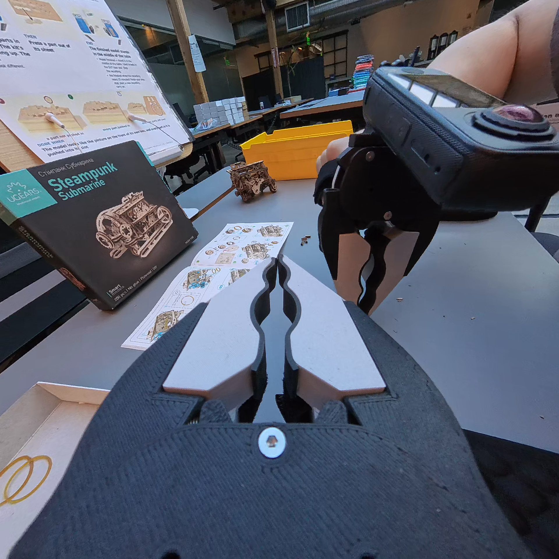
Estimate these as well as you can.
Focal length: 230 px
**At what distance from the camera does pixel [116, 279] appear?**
0.315 m

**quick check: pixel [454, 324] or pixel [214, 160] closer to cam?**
pixel [454, 324]

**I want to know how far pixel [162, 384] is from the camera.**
0.066 m

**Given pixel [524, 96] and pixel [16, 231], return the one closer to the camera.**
pixel [524, 96]

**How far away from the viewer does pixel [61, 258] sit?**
0.267 m

